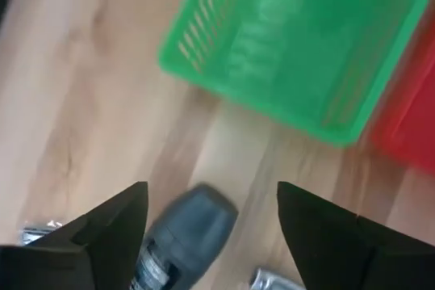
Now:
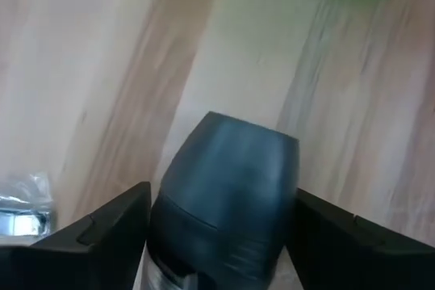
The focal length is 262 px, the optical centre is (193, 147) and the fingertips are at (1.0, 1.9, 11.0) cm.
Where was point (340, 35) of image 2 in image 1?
[285, 151]
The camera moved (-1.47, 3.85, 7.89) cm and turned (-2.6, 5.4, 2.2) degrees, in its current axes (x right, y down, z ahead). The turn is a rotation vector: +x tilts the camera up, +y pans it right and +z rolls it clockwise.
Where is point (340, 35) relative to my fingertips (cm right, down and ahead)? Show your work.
In image 1: (285, 151)
Lens distortion: small
Without the rotation = (285, 151) rotated by (2.6, -5.4, -2.2) degrees = (258, 136)
Parallax in y = 136 - 35 = 101 px
Pixels from centre = 136 - 147 = -11 px
Depth = (focal length * move down - pixels from centre * move ahead) / parallax = (262 * 3.85 - (-11) * 7.89) / 101 = (1008.7 - (-86.79)) / 101 = 1095.49 / 101 = 10.8 cm
Right of the camera = (x - centre x) * depth / focal length = (340 - 193) * 10.8 / 262 = 6.1 cm
Down from the camera = (y - centre y) * depth / focal length = (35 - 147) * 10.8 / 262 = -4.6 cm
Offset = (right, down, depth) - fingertips = (6.1, -4.6, 10.8) - (1.0, 1.9, 11.0) = (5.1, -6.5, -0.2) cm
If I closed now, would that point be between the fingertips? no
